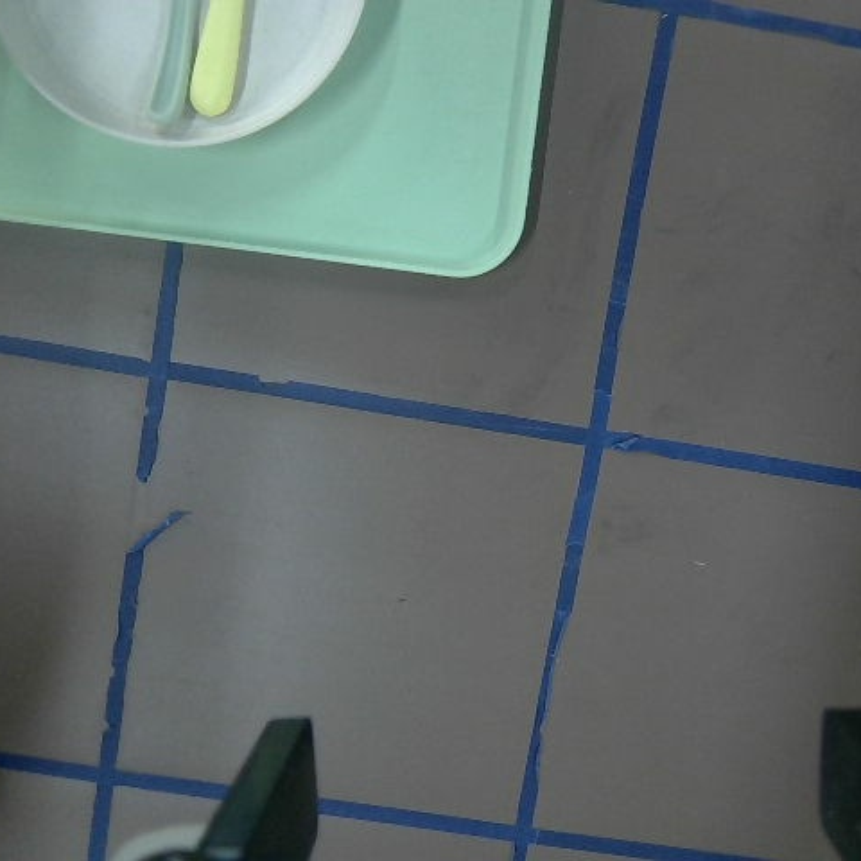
**Before grasping the plate at (88, 54), does the gripper need to go left? True or false?**
true

**fingertips to the plate at (88, 54), forward component along the gripper's pointing direction only in centimetres? Leave out the unit.**
30.1

